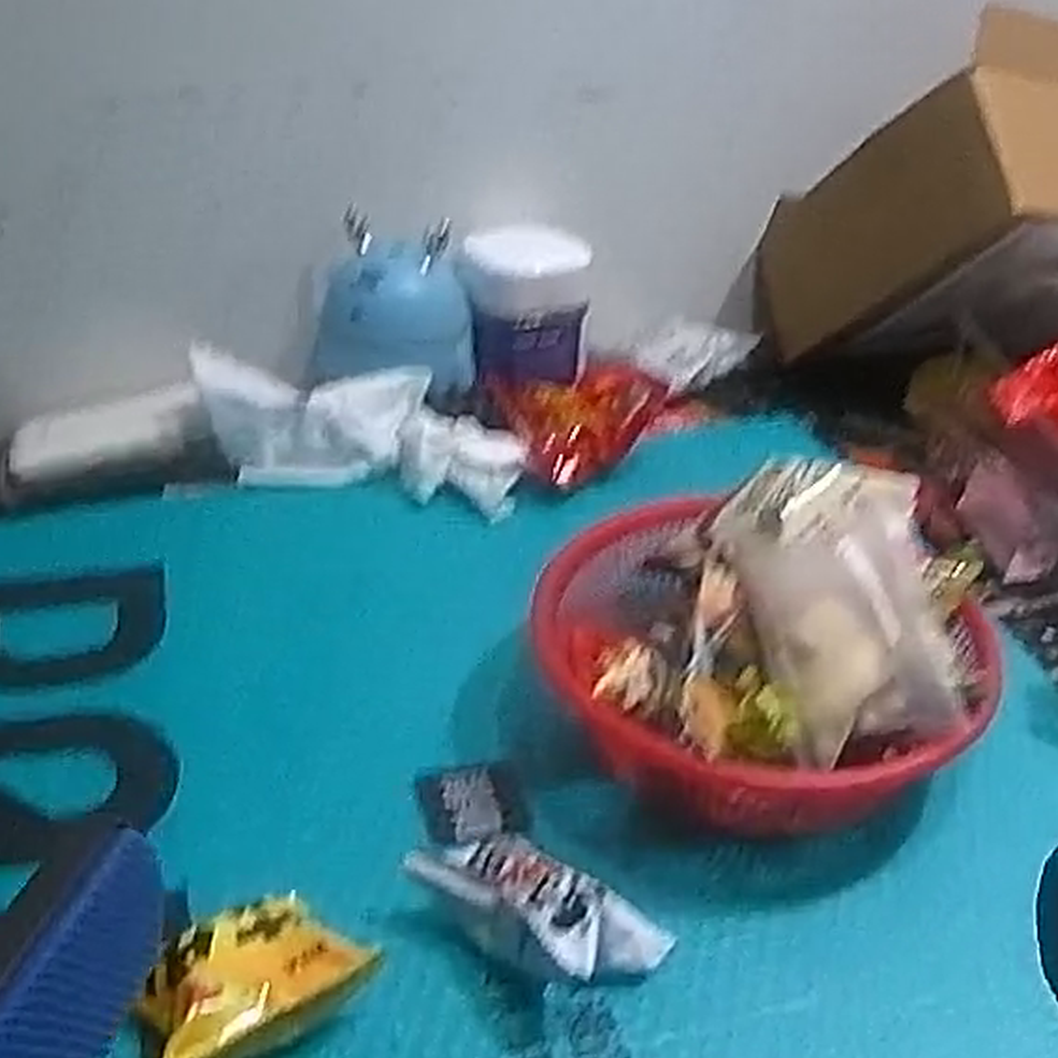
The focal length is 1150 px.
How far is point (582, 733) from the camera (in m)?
0.450
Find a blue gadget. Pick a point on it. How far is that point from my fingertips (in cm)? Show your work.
Where the fingertips would meet: pixel (585, 807), depth ~ 13.1 cm
Blue gadget: pixel (382, 320), depth ~ 59.4 cm
Ahead = object depth - fingertip depth = 59.4 - 13.1 = 46.3 cm
Right of the fingertips ~ -10.8 cm
Down from the fingertips ~ -13.4 cm
Straight-line distance = sqrt(ahead**2 + right**2 + down**2) = sqrt(46.3**2 + (-10.8)**2 + (-13.4)**2) = 49.4 cm
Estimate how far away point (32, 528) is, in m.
0.535
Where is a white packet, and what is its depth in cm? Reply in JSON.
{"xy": [533, 907], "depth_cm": 33.6}
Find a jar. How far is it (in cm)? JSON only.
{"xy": [528, 300], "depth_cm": 62.6}
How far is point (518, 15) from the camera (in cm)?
60.5
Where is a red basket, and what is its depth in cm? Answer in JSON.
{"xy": [922, 765], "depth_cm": 36.2}
